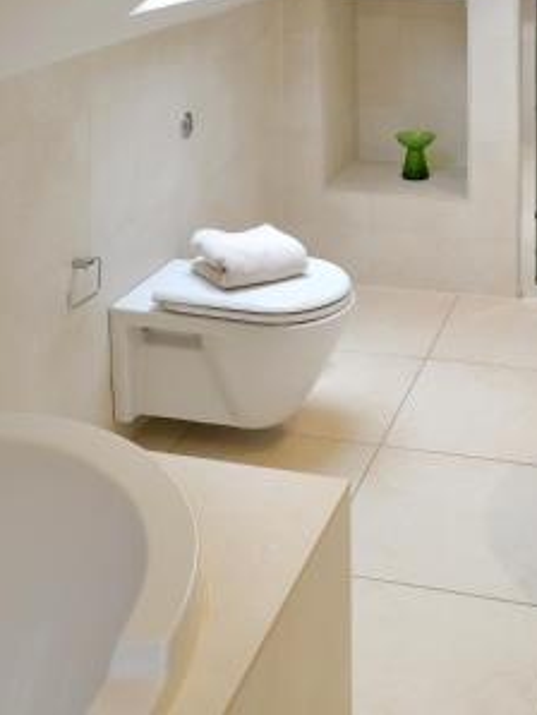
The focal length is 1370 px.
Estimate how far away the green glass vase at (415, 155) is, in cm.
487.1
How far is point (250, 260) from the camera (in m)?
3.45
